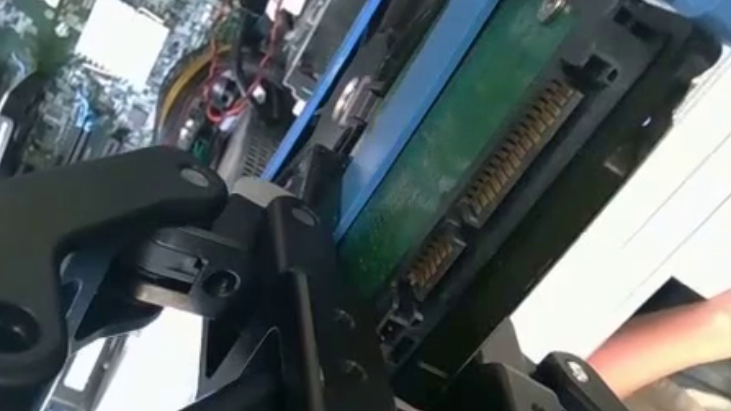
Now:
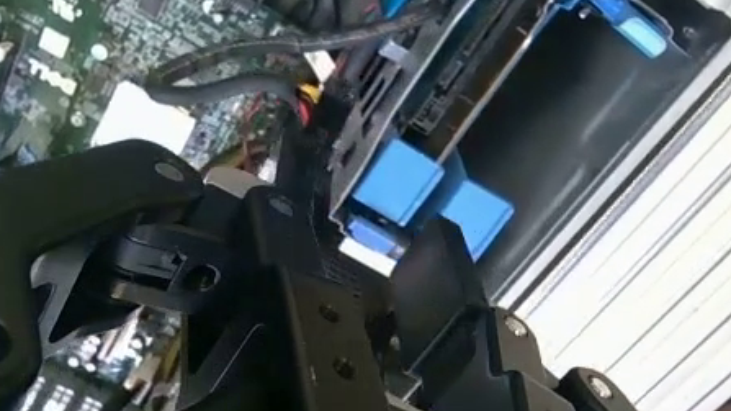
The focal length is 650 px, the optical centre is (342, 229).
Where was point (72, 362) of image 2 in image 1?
hidden
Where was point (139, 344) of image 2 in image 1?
hidden
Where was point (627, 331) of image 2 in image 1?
hidden
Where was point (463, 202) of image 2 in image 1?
hidden
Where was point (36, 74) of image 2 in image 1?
out of view
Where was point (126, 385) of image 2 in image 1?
hidden
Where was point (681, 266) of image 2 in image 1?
hidden
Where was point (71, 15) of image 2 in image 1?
out of view
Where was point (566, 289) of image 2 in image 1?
hidden
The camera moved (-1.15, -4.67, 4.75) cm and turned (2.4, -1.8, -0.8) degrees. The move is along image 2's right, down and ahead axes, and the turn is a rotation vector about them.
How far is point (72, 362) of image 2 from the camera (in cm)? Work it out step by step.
Same point in image 1: hidden, so can't triangulate
Depth by eye ≈ 43.3 cm
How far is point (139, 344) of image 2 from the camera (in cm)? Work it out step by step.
Same point in image 1: hidden, so can't triangulate
Depth by eye ≈ 42.2 cm
